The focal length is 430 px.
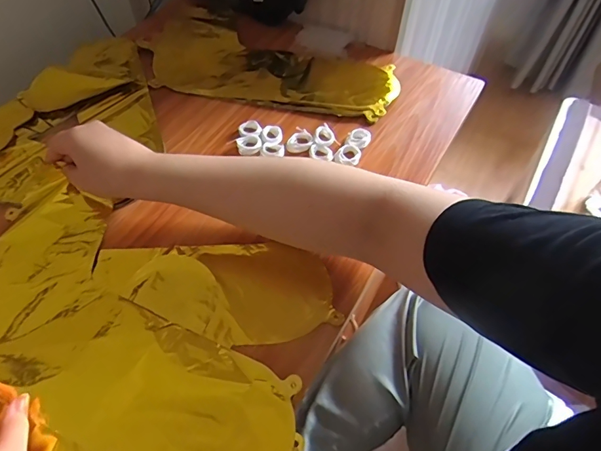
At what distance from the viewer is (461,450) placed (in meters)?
0.56

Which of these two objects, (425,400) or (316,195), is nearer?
(316,195)

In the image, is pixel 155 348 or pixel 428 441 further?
pixel 428 441

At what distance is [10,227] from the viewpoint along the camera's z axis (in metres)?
0.46

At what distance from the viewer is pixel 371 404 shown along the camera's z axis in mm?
591

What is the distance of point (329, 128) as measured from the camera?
1.800 feet

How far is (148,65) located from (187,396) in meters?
0.50

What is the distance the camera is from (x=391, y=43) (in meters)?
0.66

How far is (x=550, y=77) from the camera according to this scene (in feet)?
5.81

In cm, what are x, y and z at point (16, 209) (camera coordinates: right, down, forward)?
(-33.6, -1.9, 47.8)

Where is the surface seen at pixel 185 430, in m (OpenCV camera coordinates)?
(-0.095, 0.169, 0.346)

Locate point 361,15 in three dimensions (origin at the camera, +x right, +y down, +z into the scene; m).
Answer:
(0.092, -0.321, 0.663)

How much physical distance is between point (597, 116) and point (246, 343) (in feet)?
3.36

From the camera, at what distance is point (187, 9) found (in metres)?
0.77

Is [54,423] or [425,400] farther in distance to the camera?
[425,400]

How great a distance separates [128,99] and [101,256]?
26.0 cm

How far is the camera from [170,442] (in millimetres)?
340

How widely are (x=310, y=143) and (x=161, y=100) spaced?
8.93 inches

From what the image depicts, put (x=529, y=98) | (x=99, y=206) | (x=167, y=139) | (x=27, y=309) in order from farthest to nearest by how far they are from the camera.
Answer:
(x=529, y=98)
(x=167, y=139)
(x=99, y=206)
(x=27, y=309)

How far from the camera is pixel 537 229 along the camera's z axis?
28.4 centimetres

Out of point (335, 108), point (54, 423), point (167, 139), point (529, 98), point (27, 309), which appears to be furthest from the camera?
point (529, 98)

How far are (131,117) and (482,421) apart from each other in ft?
1.98

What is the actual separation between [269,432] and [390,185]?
8.88 inches
